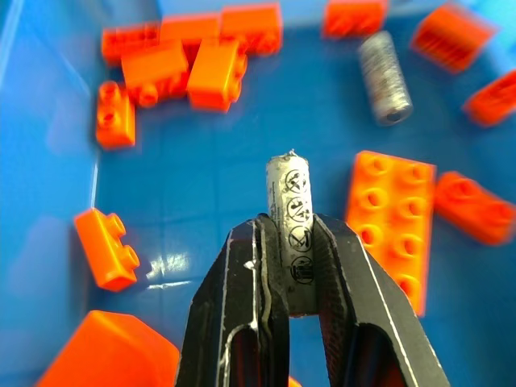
farther of the silver-grey battery at [388, 92] and the flipped orange brick at [480, 214]: silver-grey battery
